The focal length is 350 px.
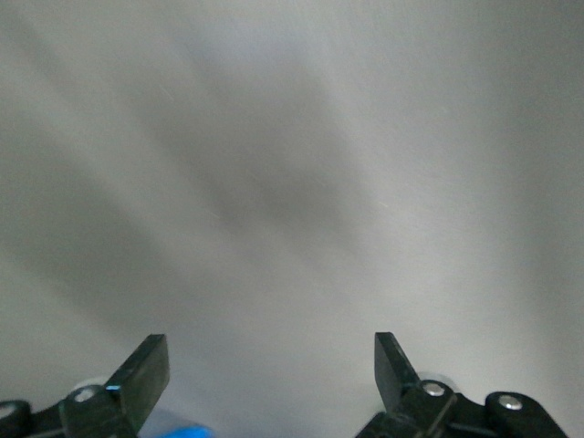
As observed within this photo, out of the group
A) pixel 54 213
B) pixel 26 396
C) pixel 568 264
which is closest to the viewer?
pixel 54 213

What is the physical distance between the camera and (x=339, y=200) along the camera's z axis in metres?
0.278

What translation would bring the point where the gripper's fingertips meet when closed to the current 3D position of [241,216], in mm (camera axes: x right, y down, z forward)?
(-32, -67, 120)

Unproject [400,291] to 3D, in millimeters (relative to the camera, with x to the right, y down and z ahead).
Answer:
(98, 64, 330)

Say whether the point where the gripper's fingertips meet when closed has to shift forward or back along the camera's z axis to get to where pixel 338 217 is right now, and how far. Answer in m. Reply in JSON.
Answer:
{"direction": "forward", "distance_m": 0.122}

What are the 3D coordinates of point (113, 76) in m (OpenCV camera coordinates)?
(-0.117, -0.095, 0.226)

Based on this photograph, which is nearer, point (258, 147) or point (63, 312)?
point (258, 147)

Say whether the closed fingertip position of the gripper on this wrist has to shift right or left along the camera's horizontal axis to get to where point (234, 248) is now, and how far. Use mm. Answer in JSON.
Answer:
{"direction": "left", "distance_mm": 40}

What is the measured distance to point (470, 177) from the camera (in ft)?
0.888

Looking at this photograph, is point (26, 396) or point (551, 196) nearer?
point (551, 196)

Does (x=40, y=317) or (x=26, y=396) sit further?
(x=26, y=396)

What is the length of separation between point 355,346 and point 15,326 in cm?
33.8

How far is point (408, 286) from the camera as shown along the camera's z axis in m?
0.327

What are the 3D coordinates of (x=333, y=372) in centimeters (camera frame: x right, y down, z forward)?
(4.3, 16.6, 39.2)

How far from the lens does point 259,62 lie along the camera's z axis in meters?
0.225

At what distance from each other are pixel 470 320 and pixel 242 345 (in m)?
0.233

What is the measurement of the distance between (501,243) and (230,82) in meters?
0.258

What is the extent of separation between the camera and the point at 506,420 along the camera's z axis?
91 mm

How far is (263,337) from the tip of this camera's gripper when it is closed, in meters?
0.202

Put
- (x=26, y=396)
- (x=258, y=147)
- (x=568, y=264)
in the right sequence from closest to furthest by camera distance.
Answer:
(x=258, y=147), (x=568, y=264), (x=26, y=396)

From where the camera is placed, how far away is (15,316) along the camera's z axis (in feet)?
1.094

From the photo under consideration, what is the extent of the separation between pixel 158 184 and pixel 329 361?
25.6 cm

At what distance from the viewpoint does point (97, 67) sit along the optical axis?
223 mm

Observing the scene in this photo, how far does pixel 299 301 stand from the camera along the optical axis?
0.334 metres

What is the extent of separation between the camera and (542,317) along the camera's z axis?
0.355 meters

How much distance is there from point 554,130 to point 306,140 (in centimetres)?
18.0

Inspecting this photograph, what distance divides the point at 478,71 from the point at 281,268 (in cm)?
21.0
